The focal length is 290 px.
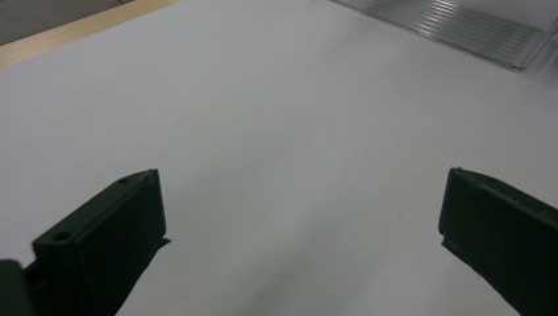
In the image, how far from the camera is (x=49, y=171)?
203mm

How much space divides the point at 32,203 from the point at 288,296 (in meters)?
0.178

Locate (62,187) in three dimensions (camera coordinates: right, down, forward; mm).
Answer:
(-149, 20, 195)

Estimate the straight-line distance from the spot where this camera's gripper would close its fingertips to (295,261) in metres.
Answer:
0.075

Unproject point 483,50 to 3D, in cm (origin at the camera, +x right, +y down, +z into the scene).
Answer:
(21.2, -11.2, 29.4)

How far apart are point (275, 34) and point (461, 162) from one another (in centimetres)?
22.5

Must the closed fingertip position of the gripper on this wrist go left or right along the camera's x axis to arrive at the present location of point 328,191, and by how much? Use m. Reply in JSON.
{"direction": "right", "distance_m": 0.024}

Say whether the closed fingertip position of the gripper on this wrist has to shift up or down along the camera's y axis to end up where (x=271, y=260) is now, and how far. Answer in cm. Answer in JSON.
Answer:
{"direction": "down", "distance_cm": 5.2}

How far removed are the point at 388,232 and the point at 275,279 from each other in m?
0.076

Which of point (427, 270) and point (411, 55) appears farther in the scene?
point (411, 55)

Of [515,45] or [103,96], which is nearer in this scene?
[103,96]

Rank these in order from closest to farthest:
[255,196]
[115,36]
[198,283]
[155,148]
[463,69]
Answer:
[198,283] < [255,196] < [155,148] < [463,69] < [115,36]

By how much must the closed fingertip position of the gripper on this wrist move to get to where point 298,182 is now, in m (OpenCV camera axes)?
(0.004, 0.009, 0.087)

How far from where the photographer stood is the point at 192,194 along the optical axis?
0.194m

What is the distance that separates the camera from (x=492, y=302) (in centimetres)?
15.4

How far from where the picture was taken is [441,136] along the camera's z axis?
228 millimetres

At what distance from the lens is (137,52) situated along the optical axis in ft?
0.973

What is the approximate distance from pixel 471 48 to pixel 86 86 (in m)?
0.386

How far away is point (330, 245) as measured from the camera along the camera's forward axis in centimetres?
17.3

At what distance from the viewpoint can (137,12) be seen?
0.387 metres

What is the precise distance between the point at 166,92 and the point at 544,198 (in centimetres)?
30.2

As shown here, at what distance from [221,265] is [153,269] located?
1.54 inches

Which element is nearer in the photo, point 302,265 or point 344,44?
point 302,265

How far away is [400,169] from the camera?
208 millimetres

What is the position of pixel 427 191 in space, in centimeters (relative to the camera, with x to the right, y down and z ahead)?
(10.2, 2.3, 19.6)

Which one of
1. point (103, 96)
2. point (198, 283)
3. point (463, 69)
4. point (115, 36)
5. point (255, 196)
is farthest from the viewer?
point (115, 36)

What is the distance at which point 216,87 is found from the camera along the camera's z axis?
0.860 feet
